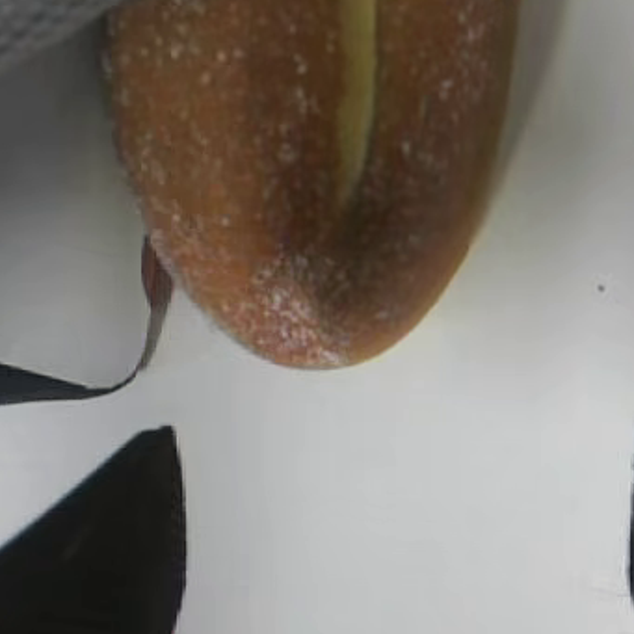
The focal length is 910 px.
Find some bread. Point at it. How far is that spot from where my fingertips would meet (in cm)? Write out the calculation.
Where the fingertips would meet: at (404, 490), depth ≈ 12.1 cm
Bread: at (318, 110), depth ≈ 13.1 cm
Ahead = object depth − fingertip depth = 13.1 − 12.1 = 1.0 cm
Right of the fingertips ≈ -1.2 cm
Down from the fingertips ≈ -5.3 cm
Straight-line distance = √(ahead² + right² + down²) = √(1.0² + (-1.2)² + (-5.3)²) = 5.5 cm
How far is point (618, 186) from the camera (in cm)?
17.3
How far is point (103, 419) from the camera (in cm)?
24.2
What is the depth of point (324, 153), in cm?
13.3
